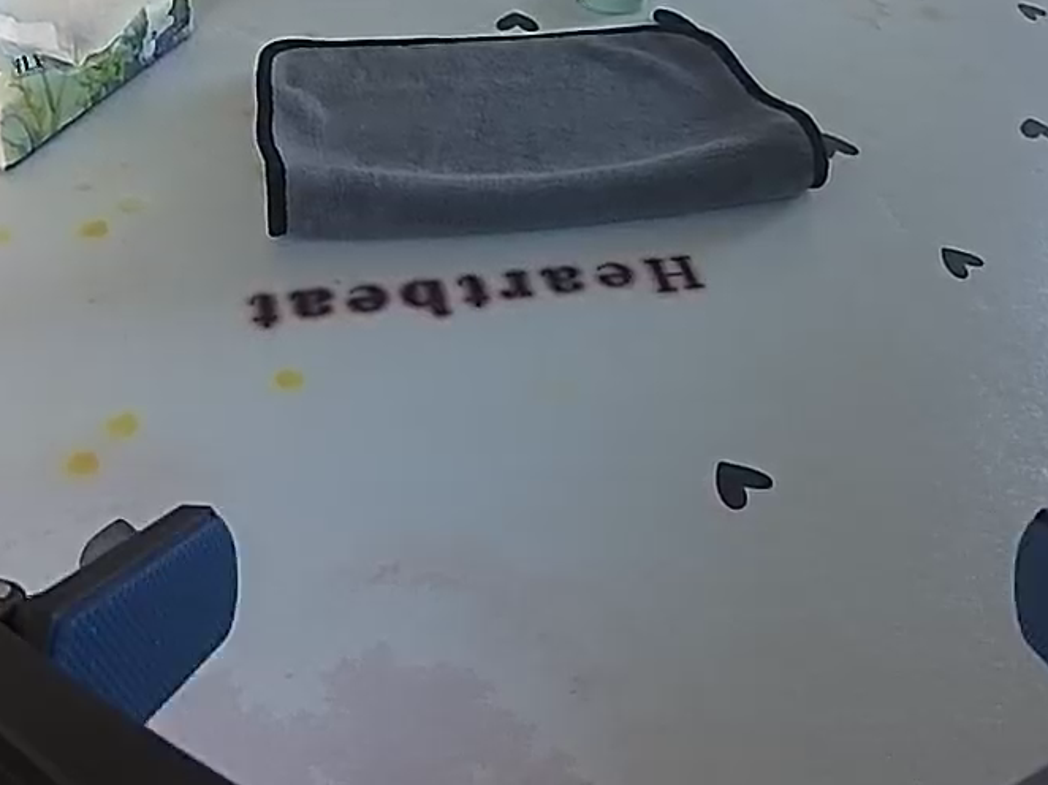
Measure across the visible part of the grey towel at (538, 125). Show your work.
Actual size ~ 29.7 cm
Endpoints: (261, 147), (791, 106)
Apparent size = sqrt((791 - 261)**2 + (147 - 106)**2) = 532 px
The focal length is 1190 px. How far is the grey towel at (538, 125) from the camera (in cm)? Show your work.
Depth = focal length * actual size / apparent size = 1190 * 29.7 / 532 = 66.4 cm
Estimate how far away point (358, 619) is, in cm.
40.8
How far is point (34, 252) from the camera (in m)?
0.53
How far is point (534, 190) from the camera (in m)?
0.59
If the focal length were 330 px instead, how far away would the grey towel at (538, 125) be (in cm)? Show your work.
Depth = focal length * actual size / apparent size = 330 * 29.7 / 532 = 18.4 cm
